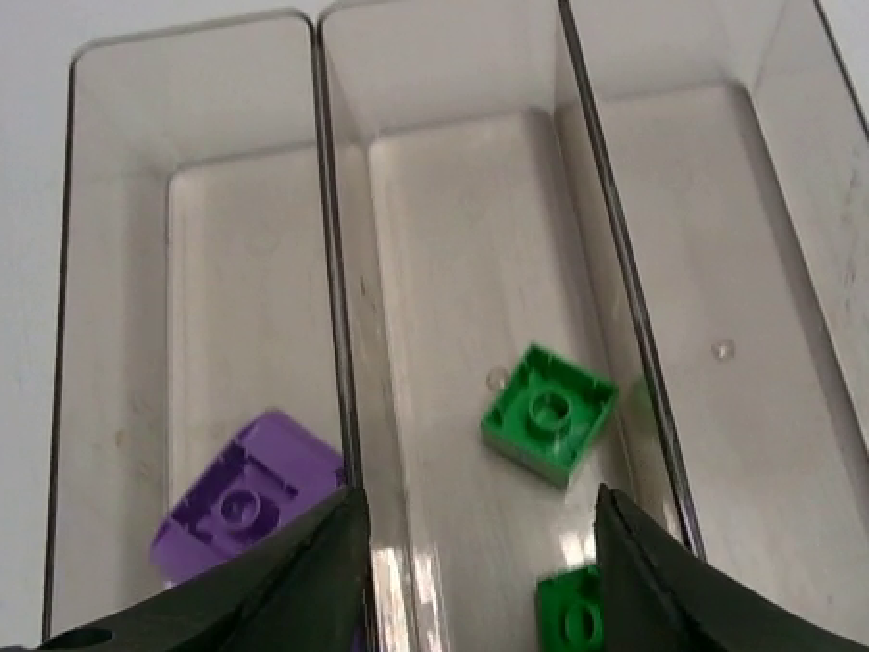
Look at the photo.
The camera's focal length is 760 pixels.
To get the purple lego at (x=273, y=470) closer to the gripper, should someone slide it right or left in the camera image? Answer: right
Suppose the purple lego at (x=273, y=470) slid a tiny bit right within the picture. Would its on-screen distance from the small green plastic brick at (x=552, y=410) grow? Answer: no
